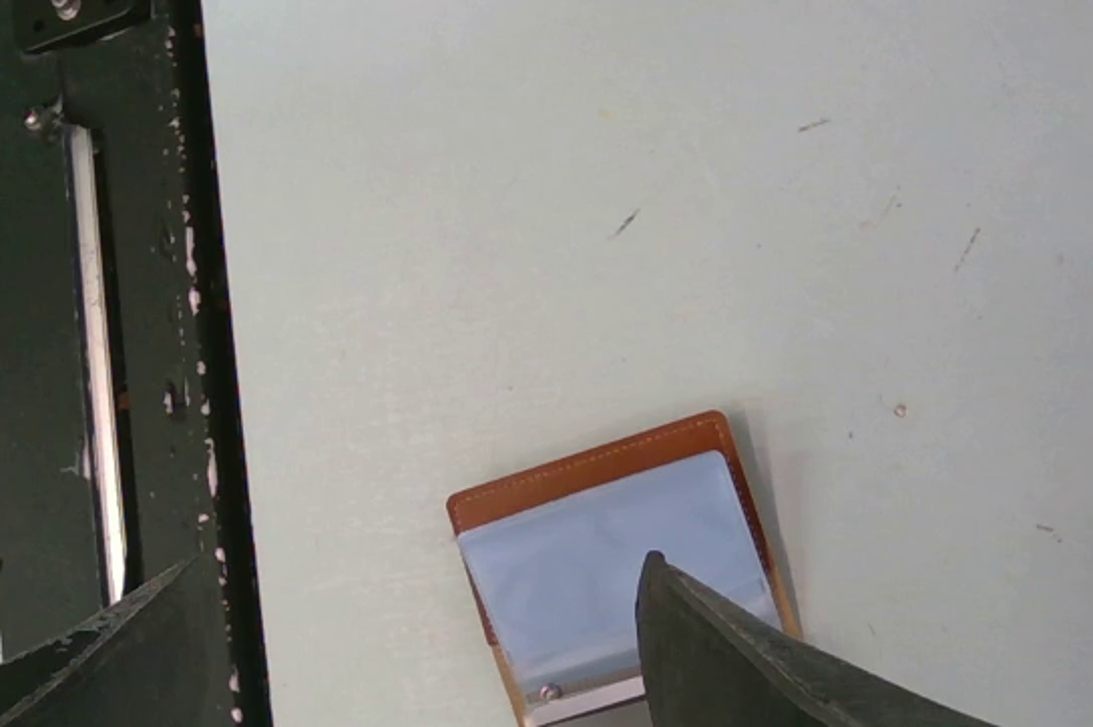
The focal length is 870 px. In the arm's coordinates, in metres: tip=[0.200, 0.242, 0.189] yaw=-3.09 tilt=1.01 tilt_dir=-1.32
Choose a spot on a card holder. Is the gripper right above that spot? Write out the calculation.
Card holder: at (559, 527)
Spot straight below the gripper: (566, 567)
Error right in the picture ≈ -0.002 m
Error up in the picture ≈ 0.013 m
Picture right, in the arm's axes = (cos(yaw), sin(yaw)) = (cos(-3.09), sin(-3.09)) = (-0.999, -0.052)
Picture up, in the arm's axes = (-sin(yaw), cos(yaw)) = (0.052, -0.999)
Move = error right × picture right + error up × picture up = -0.002 × (-0.999, -0.052) + 0.013 × (0.052, -0.999) = (0.003, -0.013) m
New position = tip + move = (0.200, 0.242) + (0.003, -0.013) = (0.203, 0.229) m
Length of the move = √(0.003² + (-0.013)²) = 0.013 m
Lined up (within 0.02 m)? 0.013 < 0.02, so yes
